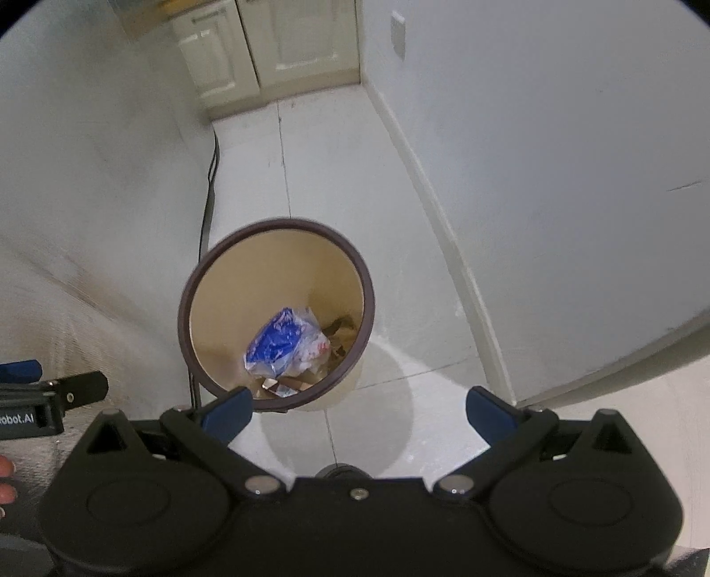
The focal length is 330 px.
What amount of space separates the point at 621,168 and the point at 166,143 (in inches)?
29.76

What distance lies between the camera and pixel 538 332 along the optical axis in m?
0.39

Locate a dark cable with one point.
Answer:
(209, 200)

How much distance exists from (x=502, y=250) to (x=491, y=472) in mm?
439

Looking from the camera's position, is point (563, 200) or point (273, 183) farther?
point (273, 183)

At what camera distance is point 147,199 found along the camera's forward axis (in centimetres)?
47.2

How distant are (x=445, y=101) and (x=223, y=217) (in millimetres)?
565

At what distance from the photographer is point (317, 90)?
944mm

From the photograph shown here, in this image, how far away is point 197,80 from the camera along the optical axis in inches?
29.60

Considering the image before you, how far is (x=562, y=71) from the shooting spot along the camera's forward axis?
0.20m

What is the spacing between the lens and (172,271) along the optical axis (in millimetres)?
544

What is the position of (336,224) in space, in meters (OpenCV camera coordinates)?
(-0.058, -0.184, 0.712)

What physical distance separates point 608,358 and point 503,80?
13.12 inches

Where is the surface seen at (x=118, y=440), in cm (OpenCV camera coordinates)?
(-6.7, 3.6, 6.7)

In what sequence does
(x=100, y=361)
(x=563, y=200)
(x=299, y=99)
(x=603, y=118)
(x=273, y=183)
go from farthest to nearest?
(x=299, y=99) > (x=273, y=183) > (x=100, y=361) > (x=563, y=200) > (x=603, y=118)

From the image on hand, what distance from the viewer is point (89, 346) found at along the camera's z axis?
11.98 inches

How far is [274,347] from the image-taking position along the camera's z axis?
50.9 centimetres

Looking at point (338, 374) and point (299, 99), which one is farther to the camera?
point (299, 99)
